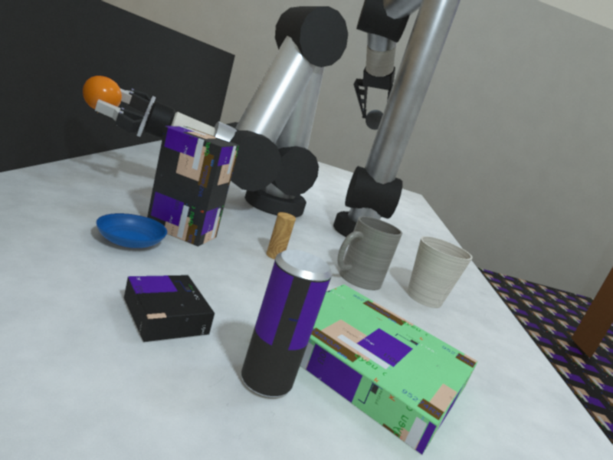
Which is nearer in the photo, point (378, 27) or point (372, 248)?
point (372, 248)

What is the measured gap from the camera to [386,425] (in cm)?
40.6

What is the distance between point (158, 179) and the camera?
654 millimetres

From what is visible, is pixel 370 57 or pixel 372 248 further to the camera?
pixel 370 57

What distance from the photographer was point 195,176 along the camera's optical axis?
2.085 ft

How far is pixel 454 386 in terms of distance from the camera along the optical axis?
0.443 metres

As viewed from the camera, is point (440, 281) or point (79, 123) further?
point (79, 123)

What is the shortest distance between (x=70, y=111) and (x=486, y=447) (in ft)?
2.895

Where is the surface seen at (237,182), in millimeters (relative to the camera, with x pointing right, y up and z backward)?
(-130, 90, -797)

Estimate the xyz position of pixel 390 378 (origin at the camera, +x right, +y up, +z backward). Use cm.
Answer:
(8.3, -14.7, -42.1)

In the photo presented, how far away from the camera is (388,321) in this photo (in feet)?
1.756

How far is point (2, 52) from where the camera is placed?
632 mm

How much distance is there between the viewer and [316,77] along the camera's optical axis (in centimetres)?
87.0

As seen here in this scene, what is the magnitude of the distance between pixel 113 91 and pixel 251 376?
1.865ft

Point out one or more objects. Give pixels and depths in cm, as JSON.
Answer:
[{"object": "ball", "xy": [373, 119], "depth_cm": 119.9}, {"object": "mug", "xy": [368, 253], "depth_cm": 68.5}, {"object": "box", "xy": [191, 183], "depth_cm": 64.0}]

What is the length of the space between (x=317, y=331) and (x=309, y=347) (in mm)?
21

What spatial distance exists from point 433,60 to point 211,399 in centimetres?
75.9

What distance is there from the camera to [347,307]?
53.7 cm
